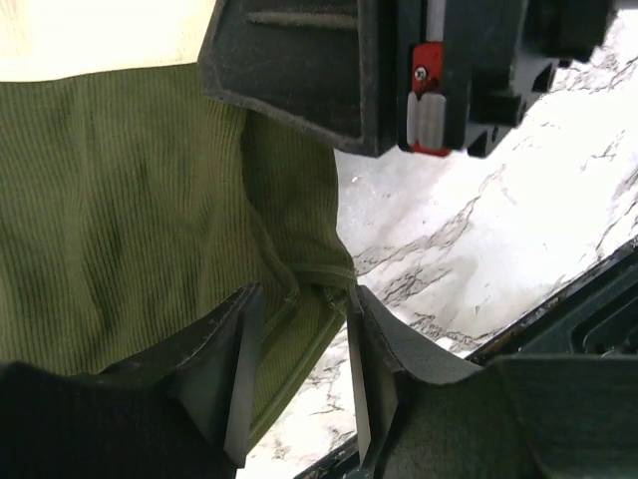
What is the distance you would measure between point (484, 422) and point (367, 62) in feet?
0.194

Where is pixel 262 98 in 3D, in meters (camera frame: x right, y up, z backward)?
(-0.017, 0.040, -0.108)

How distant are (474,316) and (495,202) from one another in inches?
2.60

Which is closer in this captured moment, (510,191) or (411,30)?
(411,30)

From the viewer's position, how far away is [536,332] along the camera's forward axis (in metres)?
0.239

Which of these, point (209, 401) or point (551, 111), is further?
point (551, 111)

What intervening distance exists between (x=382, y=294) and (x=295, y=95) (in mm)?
130

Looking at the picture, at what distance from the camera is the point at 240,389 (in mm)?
104

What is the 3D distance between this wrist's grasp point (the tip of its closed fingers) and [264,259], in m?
0.032

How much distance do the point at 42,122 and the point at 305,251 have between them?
0.113 metres

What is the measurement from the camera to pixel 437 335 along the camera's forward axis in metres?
0.221

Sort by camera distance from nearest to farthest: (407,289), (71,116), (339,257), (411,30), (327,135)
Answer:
(411,30)
(327,135)
(71,116)
(339,257)
(407,289)

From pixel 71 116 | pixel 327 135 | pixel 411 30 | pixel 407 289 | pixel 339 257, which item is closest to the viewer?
pixel 411 30

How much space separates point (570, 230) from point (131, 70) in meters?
0.237

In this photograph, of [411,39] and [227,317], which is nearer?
[411,39]

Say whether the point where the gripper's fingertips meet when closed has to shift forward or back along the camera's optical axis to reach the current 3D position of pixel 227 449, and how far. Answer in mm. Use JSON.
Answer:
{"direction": "back", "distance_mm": 58}

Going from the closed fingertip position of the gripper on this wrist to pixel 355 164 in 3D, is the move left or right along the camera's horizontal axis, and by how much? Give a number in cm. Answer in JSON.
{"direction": "right", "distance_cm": 2.2}

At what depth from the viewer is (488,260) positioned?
21.6cm

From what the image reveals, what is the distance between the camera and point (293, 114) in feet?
0.316

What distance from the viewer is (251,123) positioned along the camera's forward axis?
0.533 ft

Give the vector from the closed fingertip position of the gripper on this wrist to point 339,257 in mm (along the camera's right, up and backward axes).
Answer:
(15, 12, -35)

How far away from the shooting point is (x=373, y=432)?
0.080m

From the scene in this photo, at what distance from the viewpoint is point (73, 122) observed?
146 mm

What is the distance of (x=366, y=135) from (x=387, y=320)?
0.049 m

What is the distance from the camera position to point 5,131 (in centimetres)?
14.0

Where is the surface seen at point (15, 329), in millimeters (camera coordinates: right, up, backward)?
(-125, -35, -157)

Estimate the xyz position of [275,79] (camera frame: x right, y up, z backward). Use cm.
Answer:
(-1.2, 4.3, -10.2)
